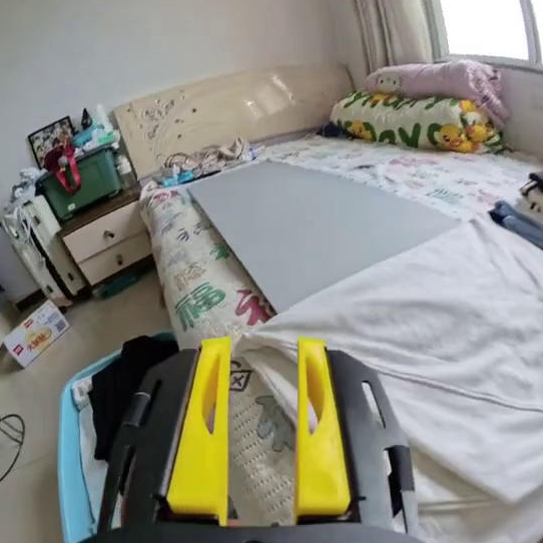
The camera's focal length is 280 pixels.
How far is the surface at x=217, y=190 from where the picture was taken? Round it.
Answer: 69 inches
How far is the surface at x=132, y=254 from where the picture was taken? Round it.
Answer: 98 inches
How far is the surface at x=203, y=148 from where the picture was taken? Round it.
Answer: 112 inches
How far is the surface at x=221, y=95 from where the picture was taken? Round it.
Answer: 119 inches
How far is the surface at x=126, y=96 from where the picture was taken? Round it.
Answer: 104 inches
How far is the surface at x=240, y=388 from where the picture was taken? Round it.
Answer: 18 inches
